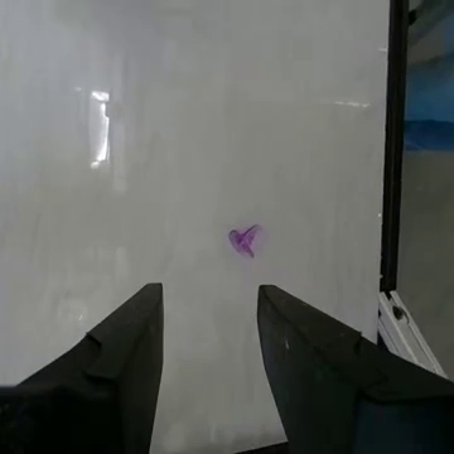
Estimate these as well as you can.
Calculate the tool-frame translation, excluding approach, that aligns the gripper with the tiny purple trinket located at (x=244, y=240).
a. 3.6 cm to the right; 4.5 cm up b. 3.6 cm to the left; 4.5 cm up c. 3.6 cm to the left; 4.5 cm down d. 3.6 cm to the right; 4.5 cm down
d. 3.6 cm to the right; 4.5 cm down

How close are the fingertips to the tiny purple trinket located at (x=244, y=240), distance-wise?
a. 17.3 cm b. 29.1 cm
a. 17.3 cm

